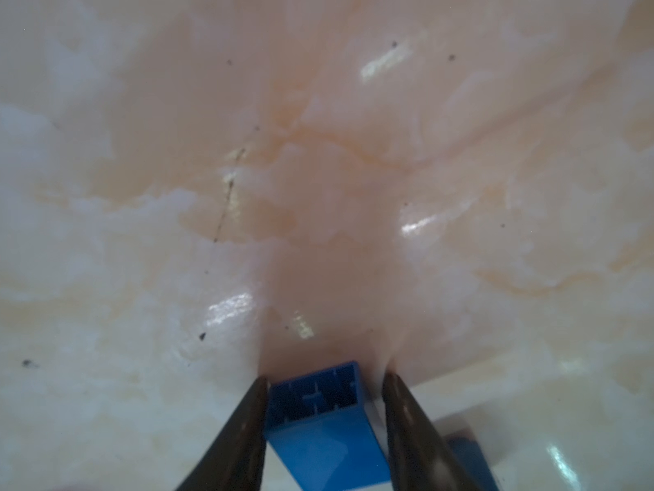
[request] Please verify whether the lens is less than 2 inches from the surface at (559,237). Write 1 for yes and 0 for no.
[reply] 0
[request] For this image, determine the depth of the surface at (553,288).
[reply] 3.2 inches
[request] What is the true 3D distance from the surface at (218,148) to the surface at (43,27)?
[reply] 1.5 inches
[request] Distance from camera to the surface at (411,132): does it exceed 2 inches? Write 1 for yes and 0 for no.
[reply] 1
